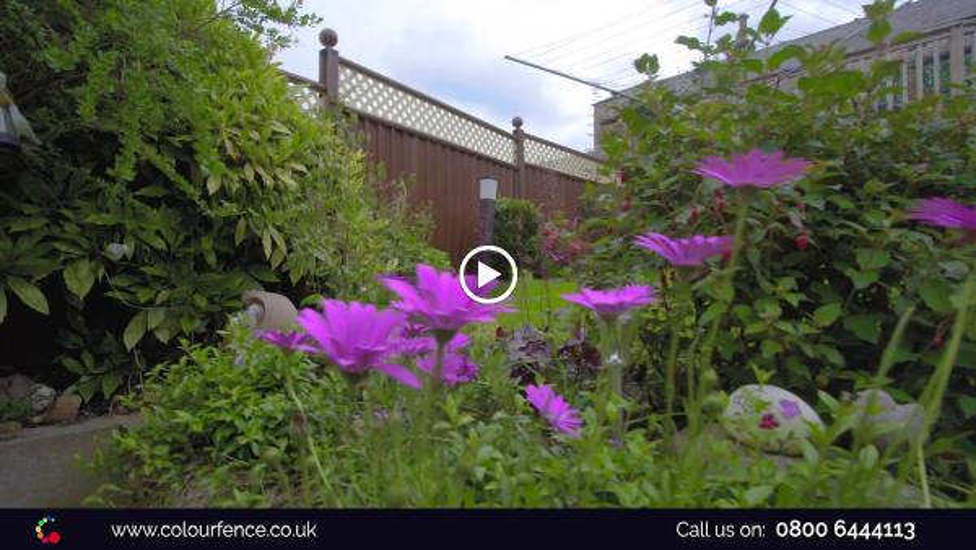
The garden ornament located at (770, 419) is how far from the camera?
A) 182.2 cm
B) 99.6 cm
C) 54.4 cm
B) 99.6 cm
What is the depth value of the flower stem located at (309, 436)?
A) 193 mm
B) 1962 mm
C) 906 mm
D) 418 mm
C) 906 mm
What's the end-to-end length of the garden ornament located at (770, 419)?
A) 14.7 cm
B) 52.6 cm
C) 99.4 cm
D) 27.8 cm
A) 14.7 cm
